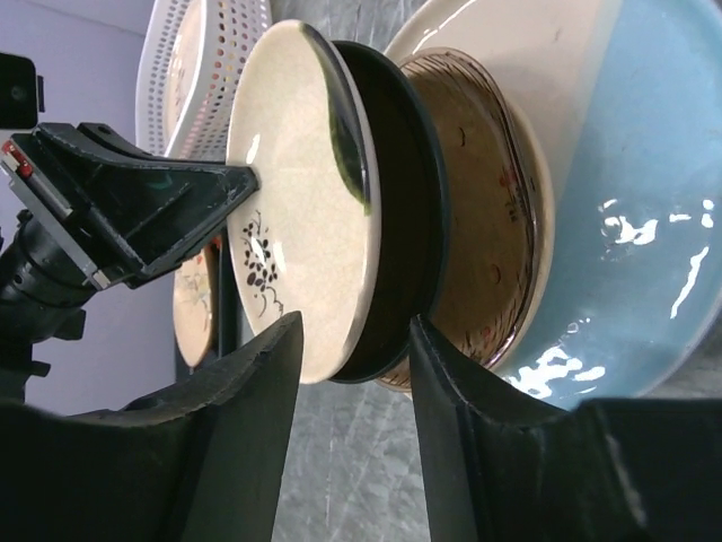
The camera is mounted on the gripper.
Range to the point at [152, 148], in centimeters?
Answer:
68.9
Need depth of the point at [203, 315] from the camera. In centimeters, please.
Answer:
65.6
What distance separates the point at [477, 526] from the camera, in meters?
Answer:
0.063
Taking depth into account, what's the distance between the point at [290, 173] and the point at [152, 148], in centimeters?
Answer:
57.7
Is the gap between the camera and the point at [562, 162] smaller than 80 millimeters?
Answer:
No.
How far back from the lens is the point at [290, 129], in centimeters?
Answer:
21.1
